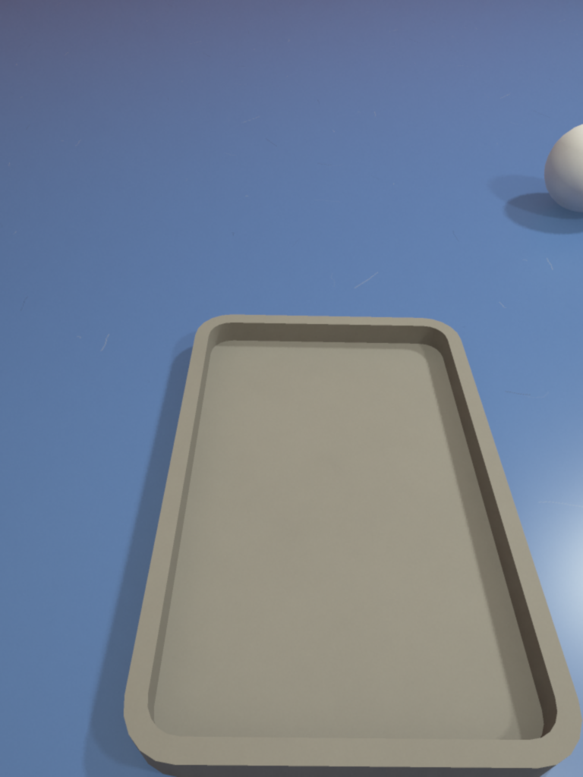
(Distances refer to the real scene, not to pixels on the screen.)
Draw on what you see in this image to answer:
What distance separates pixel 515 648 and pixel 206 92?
0.55m

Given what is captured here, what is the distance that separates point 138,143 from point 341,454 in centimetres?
35.6

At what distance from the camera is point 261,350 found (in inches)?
11.01

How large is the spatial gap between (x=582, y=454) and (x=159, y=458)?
0.18 metres

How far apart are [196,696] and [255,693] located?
0.057 ft

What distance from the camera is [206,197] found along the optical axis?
40.0 centimetres

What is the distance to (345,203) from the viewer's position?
0.40m

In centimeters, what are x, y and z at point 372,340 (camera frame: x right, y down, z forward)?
(4.0, -2.4, 28.4)

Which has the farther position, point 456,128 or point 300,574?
point 456,128

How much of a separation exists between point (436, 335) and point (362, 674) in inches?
6.39

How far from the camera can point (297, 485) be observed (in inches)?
8.76

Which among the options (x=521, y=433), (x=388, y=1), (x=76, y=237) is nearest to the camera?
(x=521, y=433)

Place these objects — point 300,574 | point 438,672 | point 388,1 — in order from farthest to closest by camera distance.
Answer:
point 388,1 > point 300,574 > point 438,672

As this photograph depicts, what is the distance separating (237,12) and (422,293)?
694 millimetres

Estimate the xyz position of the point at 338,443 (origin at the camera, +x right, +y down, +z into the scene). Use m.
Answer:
(0.020, 0.023, 0.238)

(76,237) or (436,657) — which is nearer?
(436,657)

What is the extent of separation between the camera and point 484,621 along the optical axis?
0.18 m

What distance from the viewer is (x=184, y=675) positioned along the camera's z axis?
17.2 centimetres

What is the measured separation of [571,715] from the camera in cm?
15.6

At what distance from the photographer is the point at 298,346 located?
0.926 ft

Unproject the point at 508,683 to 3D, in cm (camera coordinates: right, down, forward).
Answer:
(6.6, 8.9, 17.2)

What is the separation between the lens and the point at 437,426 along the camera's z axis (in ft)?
0.81

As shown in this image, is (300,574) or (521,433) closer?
(300,574)
